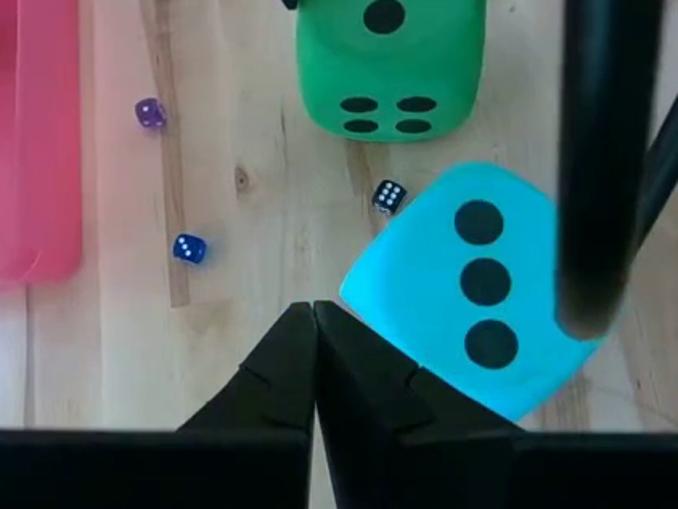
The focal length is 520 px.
To be level with the bright green die at (x=392, y=10), the gripper must still advance 0.135 m.
Distance from the fingertips to the big dice at (x=449, y=281): 0.093 m.
The sideways correction needed to align the end effector with the bright green die at (x=392, y=10) is 0.041 m to the right.
